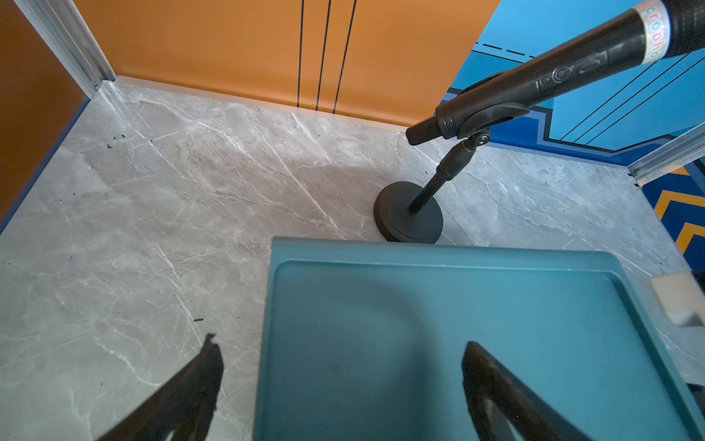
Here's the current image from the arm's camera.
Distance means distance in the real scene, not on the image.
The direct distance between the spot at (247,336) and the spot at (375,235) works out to 21.1cm.
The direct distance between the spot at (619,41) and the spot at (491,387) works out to 22.5cm.
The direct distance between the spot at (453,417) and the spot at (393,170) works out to 38.1cm.
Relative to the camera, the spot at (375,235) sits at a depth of 38.0cm.
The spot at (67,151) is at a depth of 33.7cm.
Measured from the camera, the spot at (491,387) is 8.0cm away.
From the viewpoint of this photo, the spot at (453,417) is 9.9cm away.
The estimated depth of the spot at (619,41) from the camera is 16.3cm.
